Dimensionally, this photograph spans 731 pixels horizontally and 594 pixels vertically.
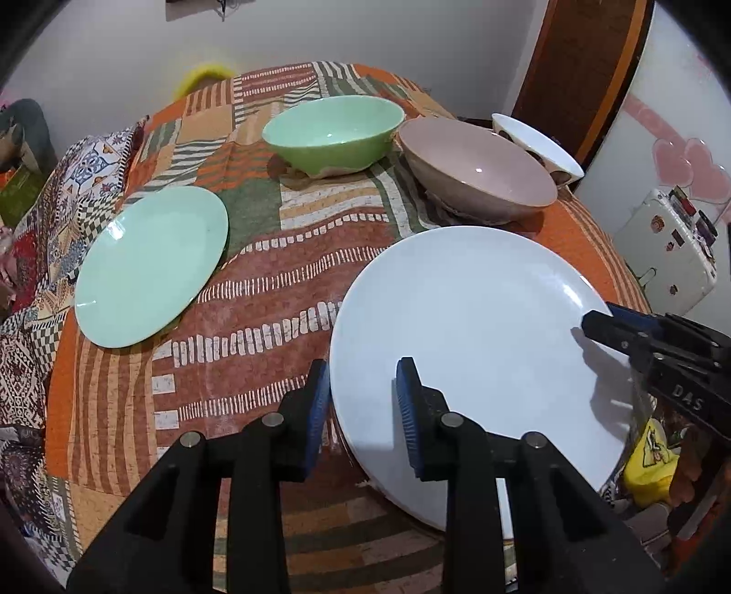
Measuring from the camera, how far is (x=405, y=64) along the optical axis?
1.220 m

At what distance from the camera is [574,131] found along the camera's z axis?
1.275 meters

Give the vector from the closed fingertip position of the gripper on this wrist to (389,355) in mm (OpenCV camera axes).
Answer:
(11, -6, 4)

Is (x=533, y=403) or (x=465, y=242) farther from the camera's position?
(x=465, y=242)

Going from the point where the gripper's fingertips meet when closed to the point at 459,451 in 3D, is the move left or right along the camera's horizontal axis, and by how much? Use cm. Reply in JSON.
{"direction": "right", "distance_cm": 2.5}

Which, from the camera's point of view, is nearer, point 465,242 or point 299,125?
point 465,242

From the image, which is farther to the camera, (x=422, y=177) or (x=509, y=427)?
(x=422, y=177)

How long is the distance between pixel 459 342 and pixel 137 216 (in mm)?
330

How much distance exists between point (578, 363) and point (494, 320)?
7.0cm

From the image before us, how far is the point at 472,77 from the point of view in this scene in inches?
56.06

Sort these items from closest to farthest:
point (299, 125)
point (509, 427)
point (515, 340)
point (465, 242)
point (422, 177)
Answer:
point (509, 427) → point (515, 340) → point (465, 242) → point (422, 177) → point (299, 125)

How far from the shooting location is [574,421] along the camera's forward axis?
0.120 m

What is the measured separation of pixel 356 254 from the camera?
0.617ft

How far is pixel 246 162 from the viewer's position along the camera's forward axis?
0.920ft

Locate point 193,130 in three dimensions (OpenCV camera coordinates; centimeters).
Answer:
(-34.8, -33.2, 41.2)

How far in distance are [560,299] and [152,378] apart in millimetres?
286

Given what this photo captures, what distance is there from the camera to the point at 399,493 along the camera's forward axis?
9.2cm

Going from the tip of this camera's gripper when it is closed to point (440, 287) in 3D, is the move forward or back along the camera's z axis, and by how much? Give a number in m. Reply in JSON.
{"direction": "forward", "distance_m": 0.032}

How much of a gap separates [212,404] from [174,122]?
0.619 meters

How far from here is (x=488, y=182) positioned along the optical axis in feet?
0.850

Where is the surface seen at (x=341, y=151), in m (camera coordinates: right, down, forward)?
(-0.021, -0.121, 0.215)

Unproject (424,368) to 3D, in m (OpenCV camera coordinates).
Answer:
(0.029, 0.037, 0.136)

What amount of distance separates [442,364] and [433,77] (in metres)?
1.912

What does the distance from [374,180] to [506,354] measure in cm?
18.1

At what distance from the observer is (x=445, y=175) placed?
18.0cm

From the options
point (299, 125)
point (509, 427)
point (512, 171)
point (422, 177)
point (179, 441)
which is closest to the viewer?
point (179, 441)

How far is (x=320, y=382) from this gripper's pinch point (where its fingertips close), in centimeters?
3.2
